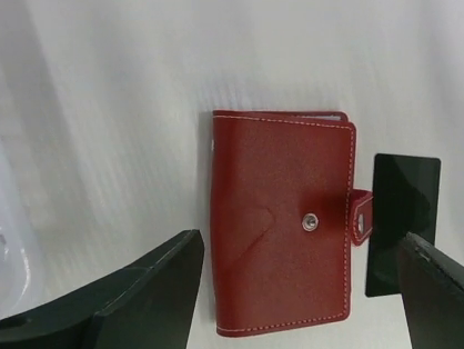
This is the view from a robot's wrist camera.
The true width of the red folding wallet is 81 millimetres.
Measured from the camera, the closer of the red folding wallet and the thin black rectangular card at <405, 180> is the red folding wallet.
